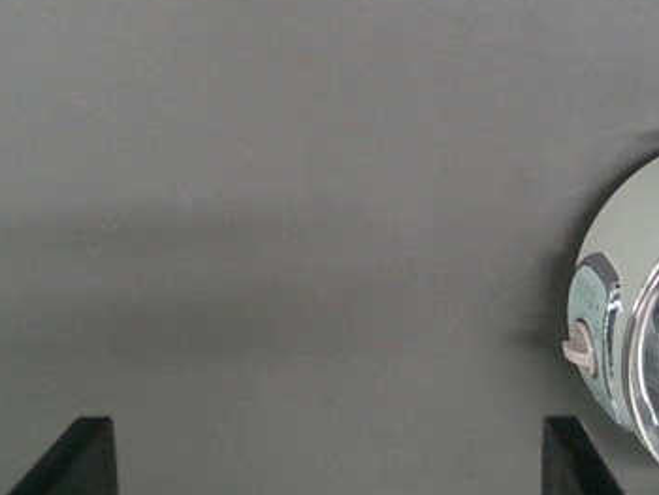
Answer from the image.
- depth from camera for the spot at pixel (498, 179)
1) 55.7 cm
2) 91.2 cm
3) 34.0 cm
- 1) 55.7 cm
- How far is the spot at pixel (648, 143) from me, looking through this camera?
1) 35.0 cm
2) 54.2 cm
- 2) 54.2 cm
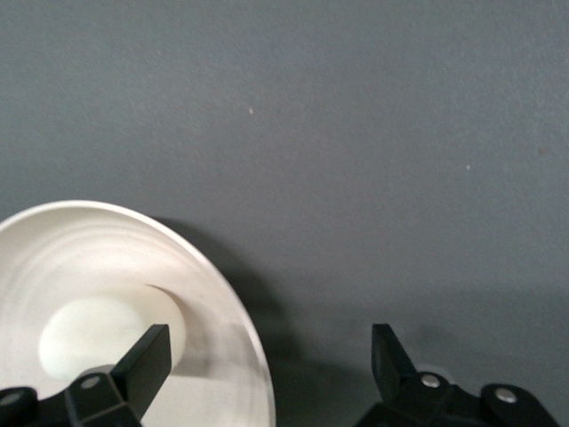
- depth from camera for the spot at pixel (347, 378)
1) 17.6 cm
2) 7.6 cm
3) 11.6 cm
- 1) 17.6 cm
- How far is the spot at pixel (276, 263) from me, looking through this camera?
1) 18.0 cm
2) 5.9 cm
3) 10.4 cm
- 1) 18.0 cm
